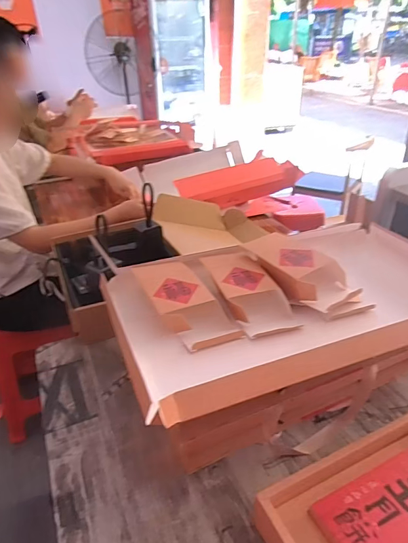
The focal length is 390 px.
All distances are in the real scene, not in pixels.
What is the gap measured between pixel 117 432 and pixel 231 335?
231 millimetres

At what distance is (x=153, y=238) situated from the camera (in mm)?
941

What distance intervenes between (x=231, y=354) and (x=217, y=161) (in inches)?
48.46

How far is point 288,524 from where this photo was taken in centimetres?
41.9

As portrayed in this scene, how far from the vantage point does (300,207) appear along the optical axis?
2.19m

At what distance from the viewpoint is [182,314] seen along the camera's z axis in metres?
0.54

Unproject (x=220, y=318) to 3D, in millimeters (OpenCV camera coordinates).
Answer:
(23, 68, 557)

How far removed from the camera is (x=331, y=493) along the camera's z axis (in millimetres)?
450

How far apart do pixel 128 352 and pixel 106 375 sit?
0.802ft

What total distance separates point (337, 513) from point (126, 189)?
114.7 cm

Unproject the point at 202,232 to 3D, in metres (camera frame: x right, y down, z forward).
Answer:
(-0.005, -0.119, 1.194)

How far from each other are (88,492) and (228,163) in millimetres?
1366

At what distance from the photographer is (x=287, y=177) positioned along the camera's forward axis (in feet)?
4.36

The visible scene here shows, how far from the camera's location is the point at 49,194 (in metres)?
1.66

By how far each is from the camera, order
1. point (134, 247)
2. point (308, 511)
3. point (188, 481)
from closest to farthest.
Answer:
point (308, 511), point (188, 481), point (134, 247)

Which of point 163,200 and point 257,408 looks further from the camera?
point 163,200

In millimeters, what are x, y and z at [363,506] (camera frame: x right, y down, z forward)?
(181, 268, 430)

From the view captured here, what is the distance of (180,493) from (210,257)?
1.163 ft

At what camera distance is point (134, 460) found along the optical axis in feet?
1.78

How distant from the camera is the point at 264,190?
130.4 centimetres

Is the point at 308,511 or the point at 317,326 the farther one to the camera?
the point at 317,326

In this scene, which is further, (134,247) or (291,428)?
(134,247)

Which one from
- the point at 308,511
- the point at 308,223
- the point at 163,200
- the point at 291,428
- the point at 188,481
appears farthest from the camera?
the point at 308,223
